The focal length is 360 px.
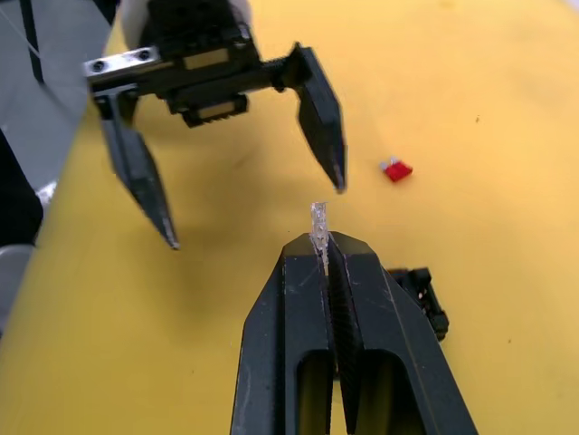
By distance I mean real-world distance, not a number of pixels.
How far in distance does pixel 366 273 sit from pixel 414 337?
16 millimetres

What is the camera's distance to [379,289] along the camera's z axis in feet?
0.229

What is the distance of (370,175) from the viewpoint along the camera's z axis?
9.73 inches

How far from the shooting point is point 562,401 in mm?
176

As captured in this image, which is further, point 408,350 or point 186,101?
point 186,101

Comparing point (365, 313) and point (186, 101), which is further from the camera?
point (186, 101)

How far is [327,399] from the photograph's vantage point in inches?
2.49

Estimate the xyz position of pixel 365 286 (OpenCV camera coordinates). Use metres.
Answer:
(0.015, 0.014, 0.070)

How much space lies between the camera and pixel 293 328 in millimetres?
62

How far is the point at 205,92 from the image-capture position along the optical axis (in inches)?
7.49

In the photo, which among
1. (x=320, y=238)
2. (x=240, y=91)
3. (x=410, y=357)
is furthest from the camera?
(x=240, y=91)

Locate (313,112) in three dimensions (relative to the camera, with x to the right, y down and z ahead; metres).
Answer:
(0.011, -0.051, 0.177)

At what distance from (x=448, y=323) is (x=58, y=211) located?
8.99 inches

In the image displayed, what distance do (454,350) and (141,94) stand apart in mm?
207

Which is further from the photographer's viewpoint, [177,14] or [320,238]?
[177,14]

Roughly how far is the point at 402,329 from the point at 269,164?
0.190 meters

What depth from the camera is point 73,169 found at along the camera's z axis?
0.224m

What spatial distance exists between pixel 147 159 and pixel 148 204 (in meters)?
0.020

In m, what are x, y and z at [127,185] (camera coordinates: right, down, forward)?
(-0.069, -0.013, 0.149)

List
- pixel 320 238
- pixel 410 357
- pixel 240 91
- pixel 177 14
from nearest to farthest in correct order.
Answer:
pixel 410 357 → pixel 320 238 → pixel 177 14 → pixel 240 91

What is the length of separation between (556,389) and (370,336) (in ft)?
0.599

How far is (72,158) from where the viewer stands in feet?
0.759

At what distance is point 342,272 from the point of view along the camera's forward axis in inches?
2.99
